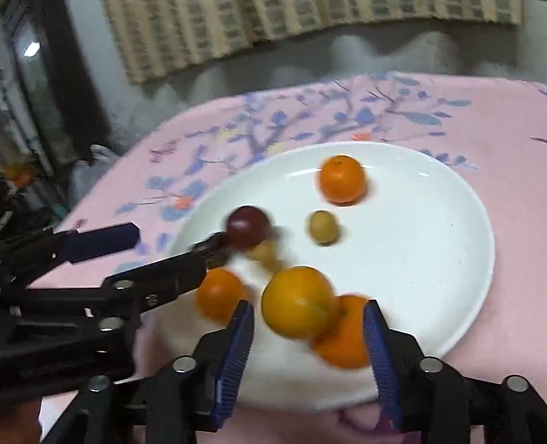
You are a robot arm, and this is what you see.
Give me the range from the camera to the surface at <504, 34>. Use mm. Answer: 558 mm.
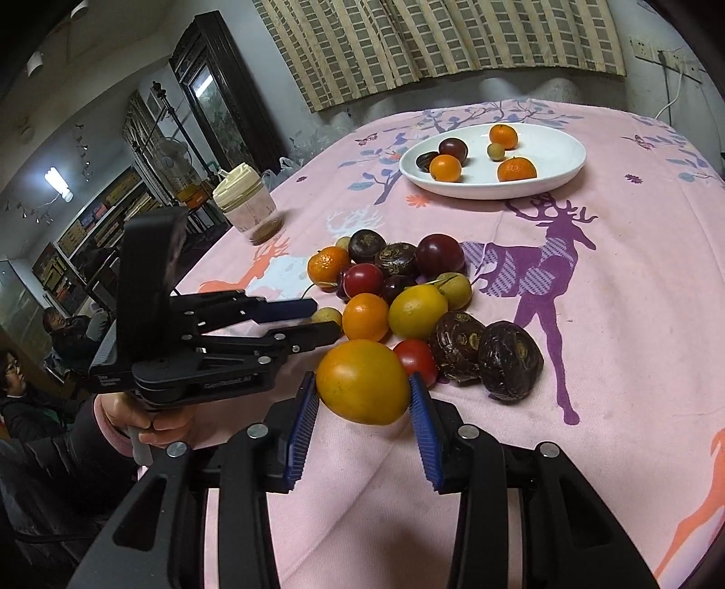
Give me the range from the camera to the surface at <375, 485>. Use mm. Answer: 132 mm.
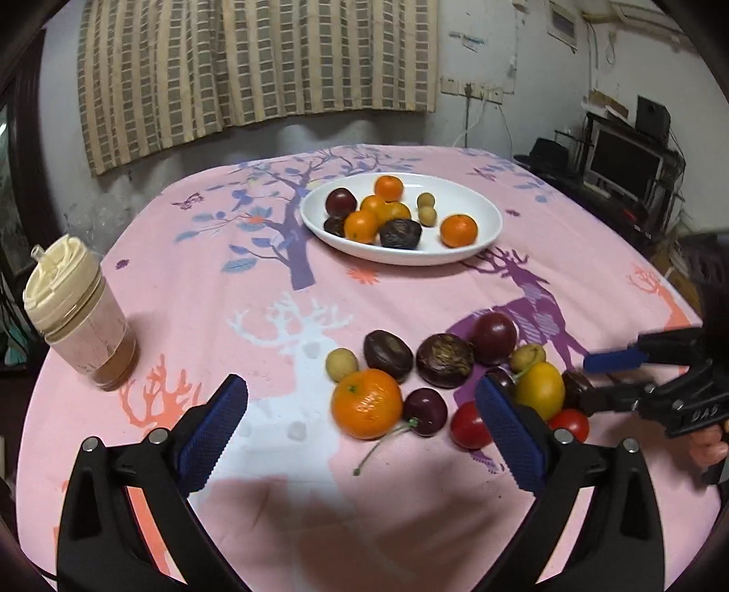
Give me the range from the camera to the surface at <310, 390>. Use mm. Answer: 182 mm.
